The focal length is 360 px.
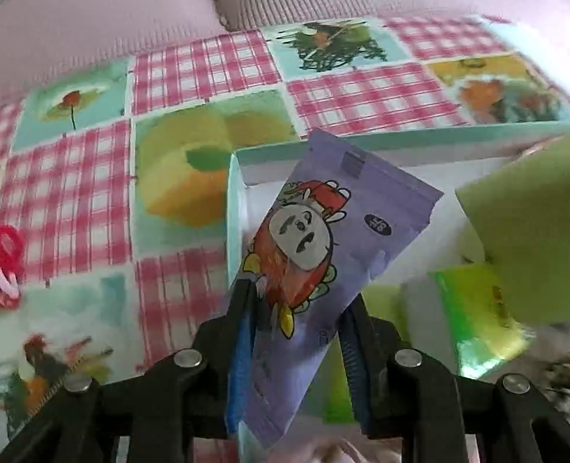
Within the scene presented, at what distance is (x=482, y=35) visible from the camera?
30.1 cm

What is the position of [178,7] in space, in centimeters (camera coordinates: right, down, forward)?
(-13.9, -28.1, 38.2)

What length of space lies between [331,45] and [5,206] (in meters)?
0.304

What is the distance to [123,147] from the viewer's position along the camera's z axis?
0.786ft

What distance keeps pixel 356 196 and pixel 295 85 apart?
7.50 inches

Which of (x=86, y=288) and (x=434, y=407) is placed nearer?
(x=434, y=407)

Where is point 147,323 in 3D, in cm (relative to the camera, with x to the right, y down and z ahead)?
(-7.2, 5.0, 17.7)

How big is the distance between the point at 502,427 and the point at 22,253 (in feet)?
0.862

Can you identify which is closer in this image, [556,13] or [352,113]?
[352,113]

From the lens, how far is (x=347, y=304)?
0.100m

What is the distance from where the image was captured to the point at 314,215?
109 mm

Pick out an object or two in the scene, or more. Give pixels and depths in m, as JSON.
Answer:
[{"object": "purple snack pouch", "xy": [324, 259], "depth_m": 0.101}, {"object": "white box", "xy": [238, 194], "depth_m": 0.195}, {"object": "pink checked cloth", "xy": [200, 76], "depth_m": 0.274}]

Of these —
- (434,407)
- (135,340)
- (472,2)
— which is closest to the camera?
(434,407)

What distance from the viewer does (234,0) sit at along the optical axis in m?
0.407

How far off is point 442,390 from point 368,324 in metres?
0.029

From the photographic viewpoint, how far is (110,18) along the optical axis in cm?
36.2

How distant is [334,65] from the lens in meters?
0.276

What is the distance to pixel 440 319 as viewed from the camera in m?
0.123
